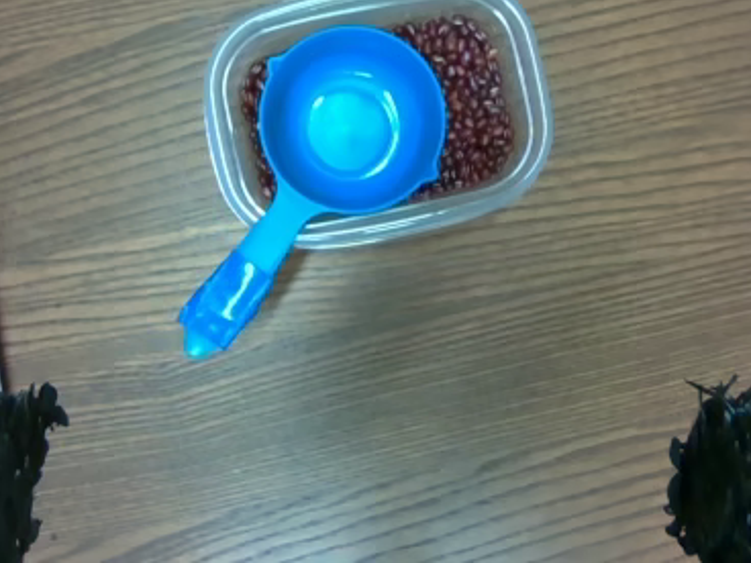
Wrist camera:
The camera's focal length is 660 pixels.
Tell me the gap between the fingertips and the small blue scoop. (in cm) 25.0 centimeters
